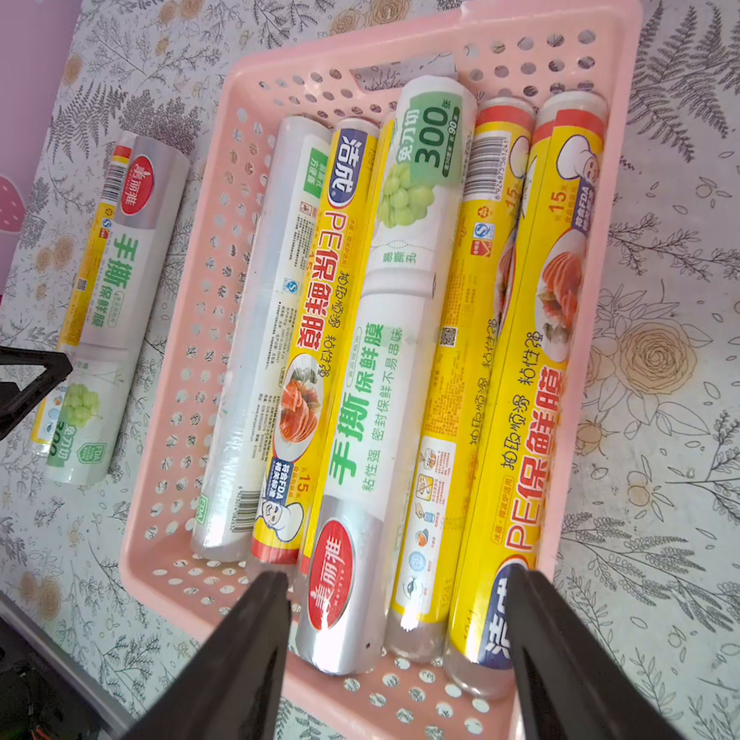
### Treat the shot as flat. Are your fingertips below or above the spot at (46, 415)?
below

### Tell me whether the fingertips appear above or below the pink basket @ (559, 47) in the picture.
below

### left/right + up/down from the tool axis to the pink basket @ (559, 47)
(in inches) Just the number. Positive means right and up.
(+3.3, +5.1)

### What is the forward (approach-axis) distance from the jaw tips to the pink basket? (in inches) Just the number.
7.9

